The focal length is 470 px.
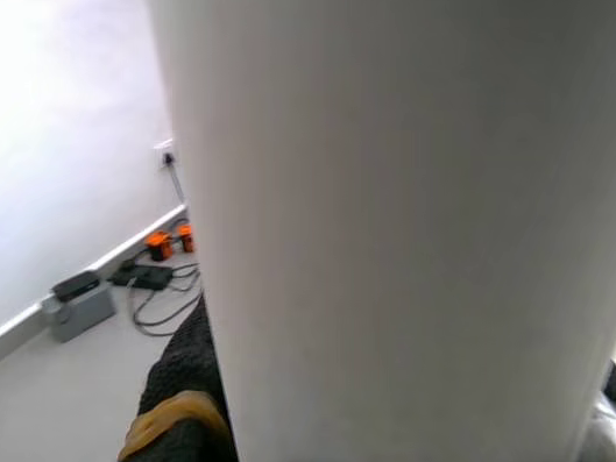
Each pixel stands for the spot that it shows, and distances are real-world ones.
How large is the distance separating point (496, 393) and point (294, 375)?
0.85 inches

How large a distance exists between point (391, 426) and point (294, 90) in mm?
36

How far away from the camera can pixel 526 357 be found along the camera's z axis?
0.158ft

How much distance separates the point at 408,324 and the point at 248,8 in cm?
3.4

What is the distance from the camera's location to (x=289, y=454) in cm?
5.6

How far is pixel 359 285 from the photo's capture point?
0.048 m

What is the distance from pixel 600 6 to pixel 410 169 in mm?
21

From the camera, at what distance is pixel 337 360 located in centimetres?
5.0

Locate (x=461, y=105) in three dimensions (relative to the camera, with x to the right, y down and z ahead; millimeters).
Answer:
(14, -11, 42)

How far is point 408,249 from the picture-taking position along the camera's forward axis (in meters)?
0.046

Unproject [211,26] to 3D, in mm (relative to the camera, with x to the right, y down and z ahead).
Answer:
(-9, -19, 42)

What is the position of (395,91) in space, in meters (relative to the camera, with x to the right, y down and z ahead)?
(0.008, -0.013, 0.042)

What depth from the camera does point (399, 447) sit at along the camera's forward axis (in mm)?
51

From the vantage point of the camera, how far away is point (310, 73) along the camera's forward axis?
41mm

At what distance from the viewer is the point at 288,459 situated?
56mm

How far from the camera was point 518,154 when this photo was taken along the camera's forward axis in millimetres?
43

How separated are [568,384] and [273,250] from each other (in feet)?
0.114

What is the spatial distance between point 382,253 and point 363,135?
0.012 meters
